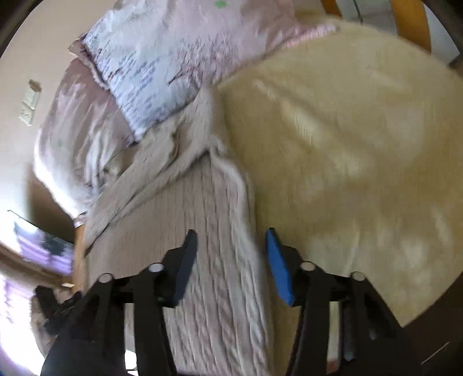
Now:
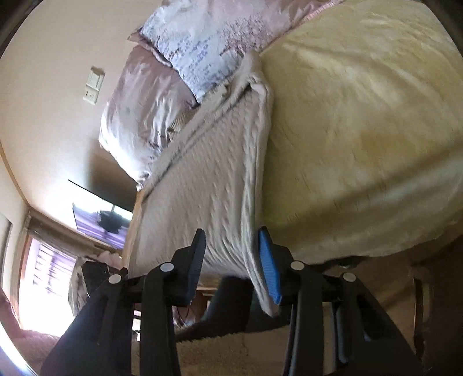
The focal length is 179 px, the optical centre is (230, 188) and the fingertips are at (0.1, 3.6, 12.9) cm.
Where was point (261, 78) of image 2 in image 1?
[226, 145]
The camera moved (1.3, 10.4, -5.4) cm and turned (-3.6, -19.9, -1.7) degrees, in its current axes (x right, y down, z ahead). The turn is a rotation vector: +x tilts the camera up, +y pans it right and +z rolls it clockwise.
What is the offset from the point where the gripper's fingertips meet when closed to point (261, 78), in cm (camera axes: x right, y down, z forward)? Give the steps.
Same point in image 1: (226, 145)
Lens distortion: too large to triangulate
Depth by eye ~ 21.1 cm
Right of the camera ~ 4.2 cm
Down from the camera ~ -15.2 cm
Offset = (right, down, depth) - fingertips = (4.2, -15.2, 21.1) - (0.1, 3.6, 12.9) = (4.1, -18.8, 8.2) cm
Between the fingers? no
